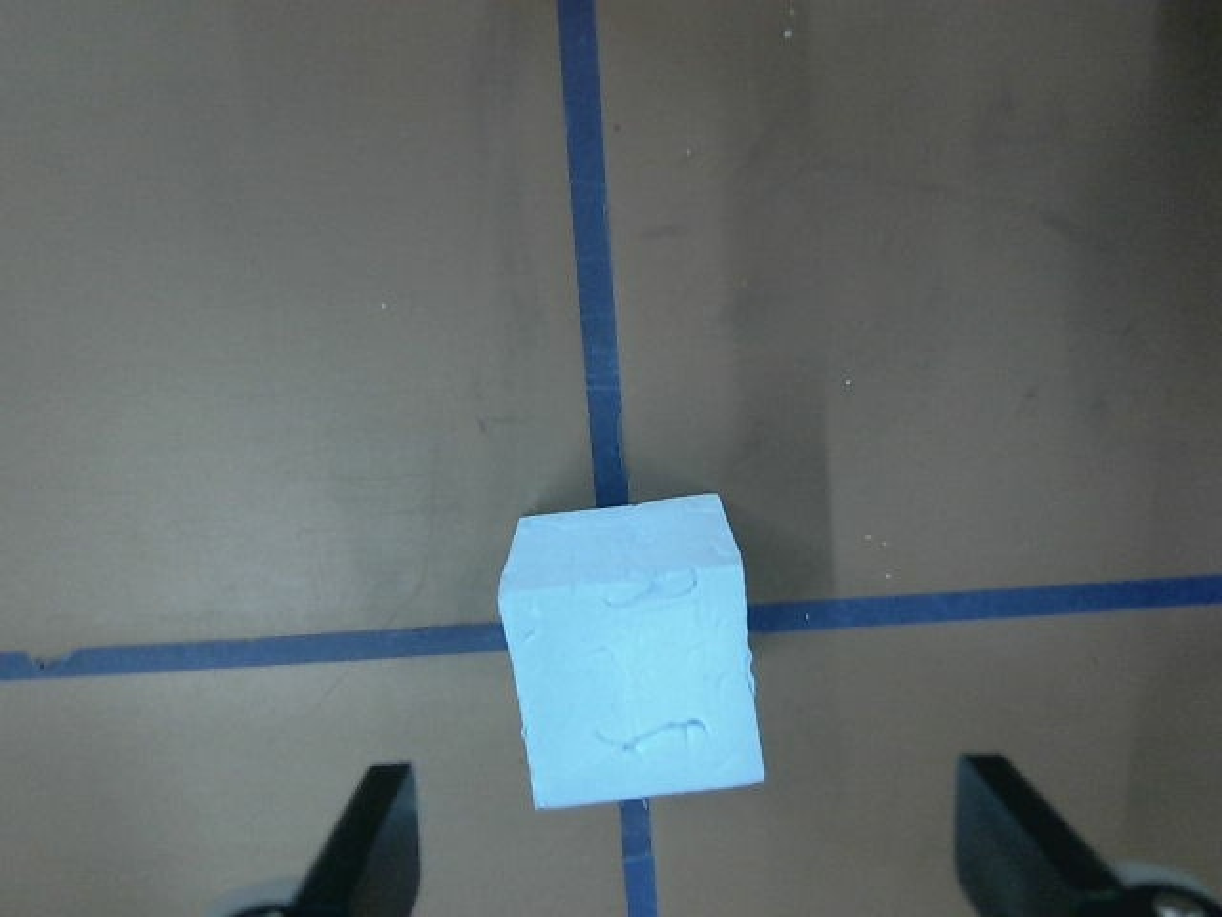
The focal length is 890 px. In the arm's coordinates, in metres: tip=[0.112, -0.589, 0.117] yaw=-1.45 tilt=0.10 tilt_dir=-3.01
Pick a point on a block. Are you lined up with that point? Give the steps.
Block: at (625, 597)
Where the gripper would land: (665, 651)
Error right in the picture ≈ -0.009 m
Error up in the picture ≈ 0.015 m
Picture right, in the arm's axes = (cos(yaw), sin(yaw)) = (cos(-1.45), sin(-1.45)) = (0.121, -0.993)
Picture up, in the arm's axes = (-sin(yaw), cos(yaw)) = (0.993, 0.121)
Move = error right * picture right + error up * picture up = -0.009 * (0.121, -0.993) + 0.015 * (0.993, 0.121) = (0.014, 0.011) m
Target = tip + move = (0.112, -0.589) + (0.014, 0.011) = (0.126, -0.578) m
Length of the move = sqrt(0.014^2 + 0.011^2) = 0.018 m
Lined up (within 0.02 m)? 0.018 < 0.02, so yes
